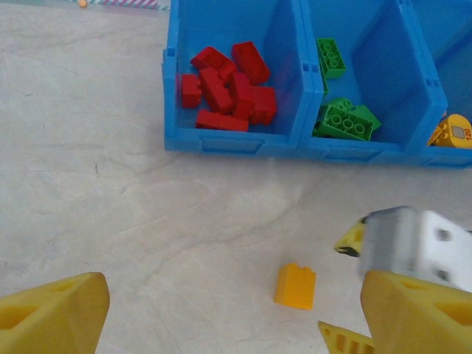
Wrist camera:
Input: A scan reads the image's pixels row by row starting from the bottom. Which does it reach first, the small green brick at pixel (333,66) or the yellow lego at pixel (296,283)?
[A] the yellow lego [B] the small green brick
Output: A
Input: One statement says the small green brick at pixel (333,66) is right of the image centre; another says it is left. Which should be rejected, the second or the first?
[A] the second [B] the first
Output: A
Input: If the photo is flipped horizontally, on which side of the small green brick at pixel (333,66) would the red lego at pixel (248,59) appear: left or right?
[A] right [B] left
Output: A
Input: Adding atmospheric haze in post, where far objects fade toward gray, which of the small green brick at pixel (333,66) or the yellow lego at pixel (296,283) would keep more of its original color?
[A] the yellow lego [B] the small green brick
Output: A
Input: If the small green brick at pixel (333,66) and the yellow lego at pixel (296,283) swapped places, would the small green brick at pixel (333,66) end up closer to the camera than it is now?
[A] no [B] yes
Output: B
